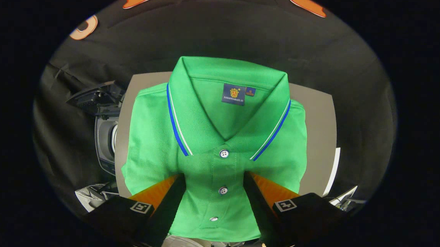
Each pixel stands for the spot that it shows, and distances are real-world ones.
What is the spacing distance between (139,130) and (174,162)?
0.226 ft

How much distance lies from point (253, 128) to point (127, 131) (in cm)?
19.4

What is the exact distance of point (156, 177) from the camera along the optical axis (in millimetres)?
127

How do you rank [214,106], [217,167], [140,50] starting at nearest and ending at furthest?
[217,167] < [214,106] < [140,50]

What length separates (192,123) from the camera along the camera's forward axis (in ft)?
0.463

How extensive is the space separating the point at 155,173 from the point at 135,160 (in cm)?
3.6

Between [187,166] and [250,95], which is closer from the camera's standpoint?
[187,166]

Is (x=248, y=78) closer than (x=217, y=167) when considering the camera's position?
No

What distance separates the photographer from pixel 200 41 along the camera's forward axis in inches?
15.45

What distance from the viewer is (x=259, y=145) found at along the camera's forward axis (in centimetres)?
14.2

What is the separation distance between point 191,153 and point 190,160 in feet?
0.034

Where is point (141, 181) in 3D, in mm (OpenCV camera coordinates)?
(-102, 86, 124)

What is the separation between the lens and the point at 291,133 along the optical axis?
0.159 meters

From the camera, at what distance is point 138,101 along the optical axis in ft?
0.506

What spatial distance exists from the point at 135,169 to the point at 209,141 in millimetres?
111

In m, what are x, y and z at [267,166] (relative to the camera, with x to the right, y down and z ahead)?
(0.060, 0.062, 0.143)

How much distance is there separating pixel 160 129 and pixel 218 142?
2.91 inches

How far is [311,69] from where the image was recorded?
481 millimetres

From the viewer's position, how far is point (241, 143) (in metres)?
0.140

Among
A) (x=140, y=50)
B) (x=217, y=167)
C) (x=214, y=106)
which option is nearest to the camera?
(x=217, y=167)

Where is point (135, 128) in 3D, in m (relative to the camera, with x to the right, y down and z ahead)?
(-0.118, 0.007, 0.147)

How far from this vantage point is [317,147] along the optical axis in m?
0.169

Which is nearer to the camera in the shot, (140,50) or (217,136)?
(217,136)
